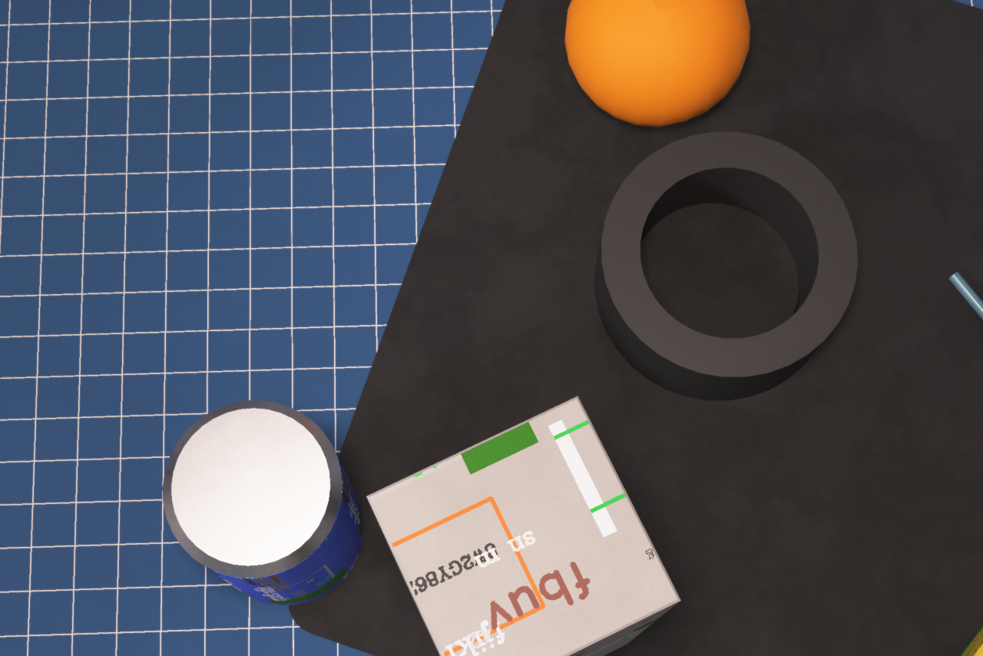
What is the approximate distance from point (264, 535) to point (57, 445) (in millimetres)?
173

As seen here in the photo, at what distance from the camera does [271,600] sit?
700mm

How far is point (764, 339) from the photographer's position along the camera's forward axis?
0.707m

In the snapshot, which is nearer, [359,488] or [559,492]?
[559,492]

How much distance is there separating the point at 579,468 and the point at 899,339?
278mm

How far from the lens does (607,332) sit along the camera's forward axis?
2.479ft

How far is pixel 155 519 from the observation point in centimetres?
73.6

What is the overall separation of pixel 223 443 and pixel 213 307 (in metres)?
0.151

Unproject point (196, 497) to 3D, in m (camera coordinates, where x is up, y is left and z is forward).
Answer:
(-0.062, 0.107, 0.615)

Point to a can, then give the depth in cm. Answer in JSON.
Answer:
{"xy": [263, 502], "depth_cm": 61.4}

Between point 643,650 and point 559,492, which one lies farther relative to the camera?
point 643,650

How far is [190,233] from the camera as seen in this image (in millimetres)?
768

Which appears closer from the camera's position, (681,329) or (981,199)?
(681,329)

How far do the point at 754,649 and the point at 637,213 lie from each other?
0.193 meters

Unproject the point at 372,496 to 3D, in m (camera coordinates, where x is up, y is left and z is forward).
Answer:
(-0.053, 0.037, 0.527)

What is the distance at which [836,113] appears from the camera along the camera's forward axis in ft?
2.569

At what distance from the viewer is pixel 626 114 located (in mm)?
743

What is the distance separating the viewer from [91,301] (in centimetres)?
76.0
